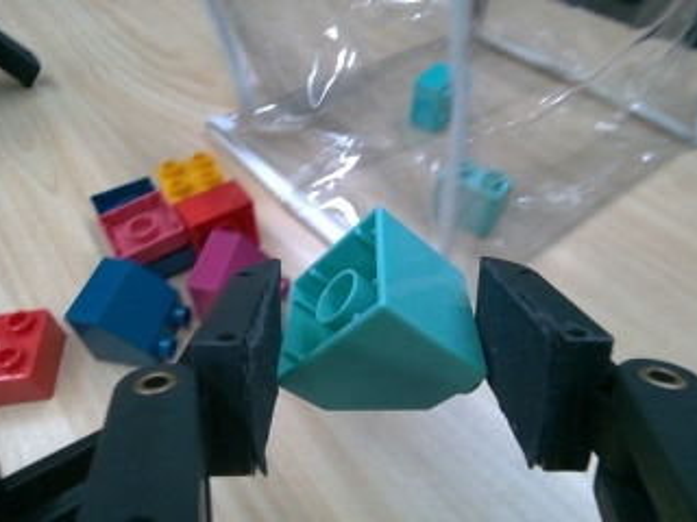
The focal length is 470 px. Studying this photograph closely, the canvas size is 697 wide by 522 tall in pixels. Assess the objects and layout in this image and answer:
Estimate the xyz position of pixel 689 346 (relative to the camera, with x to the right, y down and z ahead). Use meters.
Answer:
(0.150, 0.038, 0.208)

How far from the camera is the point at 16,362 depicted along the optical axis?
0.17 m

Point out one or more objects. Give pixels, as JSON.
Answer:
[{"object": "teal plastic building brick", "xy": [380, 322]}]

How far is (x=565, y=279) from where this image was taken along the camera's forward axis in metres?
0.23

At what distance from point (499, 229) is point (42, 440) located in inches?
8.90

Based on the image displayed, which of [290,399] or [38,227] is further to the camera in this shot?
[38,227]

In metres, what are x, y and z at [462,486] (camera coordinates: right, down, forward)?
(0.041, 0.080, 0.168)

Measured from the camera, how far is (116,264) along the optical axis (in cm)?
18.8

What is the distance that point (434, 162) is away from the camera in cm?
28.8

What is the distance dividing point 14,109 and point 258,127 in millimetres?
172

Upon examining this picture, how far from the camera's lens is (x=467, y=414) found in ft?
0.61

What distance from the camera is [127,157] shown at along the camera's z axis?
0.931 ft

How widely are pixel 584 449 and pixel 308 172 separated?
8.95 inches

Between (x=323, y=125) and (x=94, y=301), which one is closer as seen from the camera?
(x=94, y=301)

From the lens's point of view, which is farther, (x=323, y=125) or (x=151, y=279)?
(x=323, y=125)

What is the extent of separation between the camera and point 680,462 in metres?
0.05

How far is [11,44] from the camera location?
31.3 cm

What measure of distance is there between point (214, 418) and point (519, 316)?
5.1 cm
